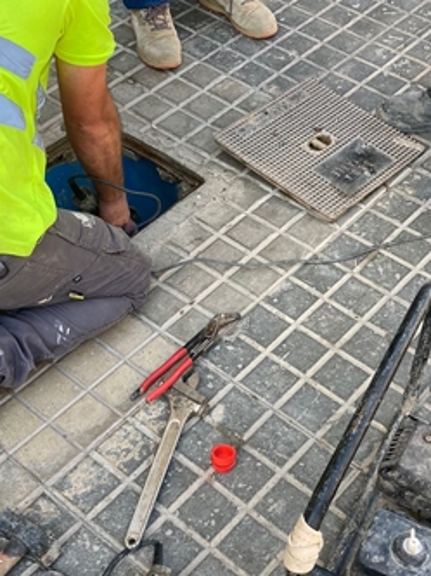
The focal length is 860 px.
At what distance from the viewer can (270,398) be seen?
2699 mm

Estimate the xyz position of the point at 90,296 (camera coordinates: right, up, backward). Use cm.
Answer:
(-40, -3, -278)

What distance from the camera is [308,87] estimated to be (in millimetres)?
3751

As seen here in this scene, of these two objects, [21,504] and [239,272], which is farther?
[239,272]

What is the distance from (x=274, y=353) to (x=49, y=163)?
136cm

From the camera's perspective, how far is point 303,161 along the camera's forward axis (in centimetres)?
341

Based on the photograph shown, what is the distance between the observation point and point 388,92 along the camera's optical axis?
3749 millimetres

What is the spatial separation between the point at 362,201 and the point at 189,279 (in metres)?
0.77

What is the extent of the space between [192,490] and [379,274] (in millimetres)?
1073

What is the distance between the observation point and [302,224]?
3.22 metres

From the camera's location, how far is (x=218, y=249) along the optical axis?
314 centimetres

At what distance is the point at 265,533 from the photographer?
7.83 feet

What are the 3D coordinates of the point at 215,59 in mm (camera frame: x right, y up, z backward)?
(0, 1046, -3916)

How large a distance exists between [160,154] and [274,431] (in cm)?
138

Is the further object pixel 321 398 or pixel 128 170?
pixel 128 170

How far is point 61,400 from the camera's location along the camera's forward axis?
107 inches

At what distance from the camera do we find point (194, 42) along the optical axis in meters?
4.01

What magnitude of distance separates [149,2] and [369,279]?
1.72m

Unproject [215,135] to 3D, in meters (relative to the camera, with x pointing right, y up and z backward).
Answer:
(0.00, 0.63, -3.52)

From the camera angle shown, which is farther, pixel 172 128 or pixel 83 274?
pixel 172 128

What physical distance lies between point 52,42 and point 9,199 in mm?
480
